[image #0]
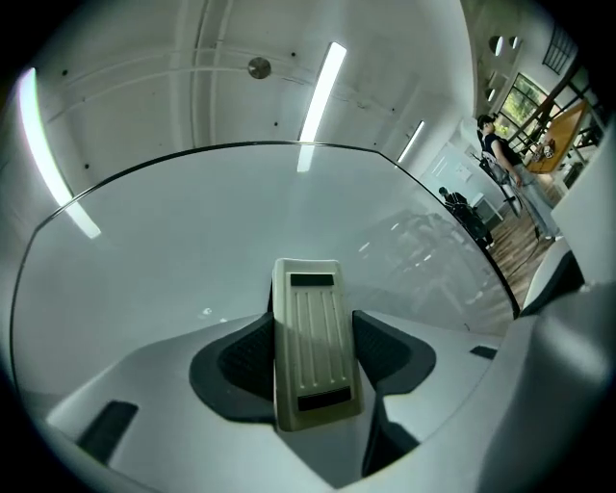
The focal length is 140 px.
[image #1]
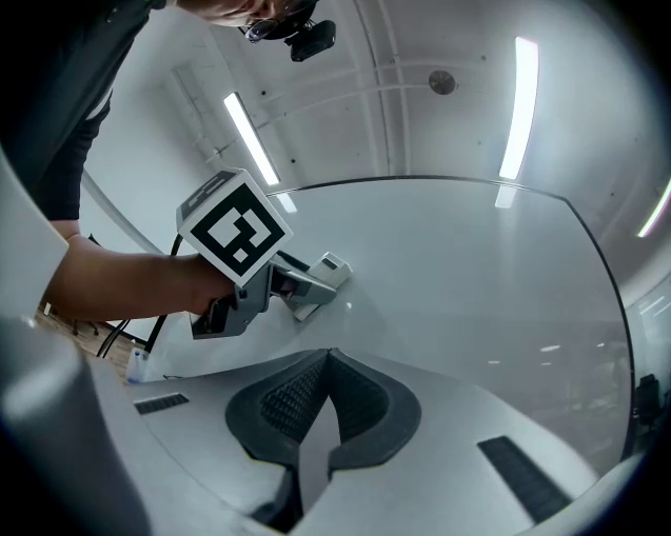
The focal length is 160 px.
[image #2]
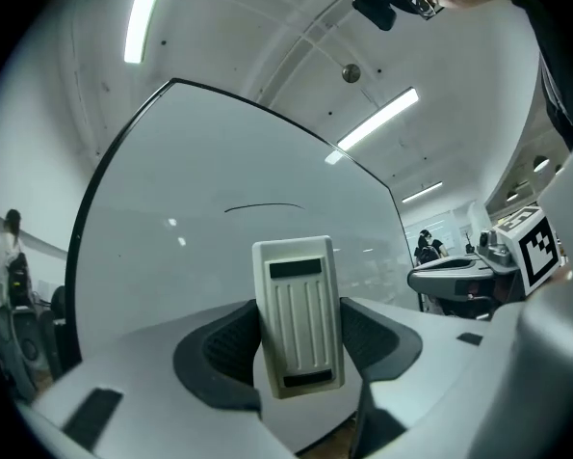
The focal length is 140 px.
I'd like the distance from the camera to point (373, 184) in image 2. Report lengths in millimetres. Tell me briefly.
About 700 millimeters.
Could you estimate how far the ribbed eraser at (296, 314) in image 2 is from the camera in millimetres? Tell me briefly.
Estimated at 82 millimeters.
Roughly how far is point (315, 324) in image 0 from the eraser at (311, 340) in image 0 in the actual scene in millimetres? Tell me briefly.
Close to 11 millimeters.
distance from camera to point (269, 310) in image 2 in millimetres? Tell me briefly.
83 millimeters.
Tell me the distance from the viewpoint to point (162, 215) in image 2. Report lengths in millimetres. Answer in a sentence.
Point (162, 215) in image 2 sits about 182 millimeters away.
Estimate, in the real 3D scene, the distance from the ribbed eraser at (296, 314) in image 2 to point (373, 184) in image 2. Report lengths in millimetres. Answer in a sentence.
It comes to 831 millimeters.
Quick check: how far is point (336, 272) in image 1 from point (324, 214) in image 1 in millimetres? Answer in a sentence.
I'd say 220 millimeters.
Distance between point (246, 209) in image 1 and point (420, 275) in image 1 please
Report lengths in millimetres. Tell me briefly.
Roughly 241 millimeters.
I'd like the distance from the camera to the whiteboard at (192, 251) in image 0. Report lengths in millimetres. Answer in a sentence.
I'd say 125 millimeters.
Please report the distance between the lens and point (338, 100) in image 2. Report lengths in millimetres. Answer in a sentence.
Its depth is about 1769 millimeters.
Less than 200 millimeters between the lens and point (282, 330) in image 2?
Yep.
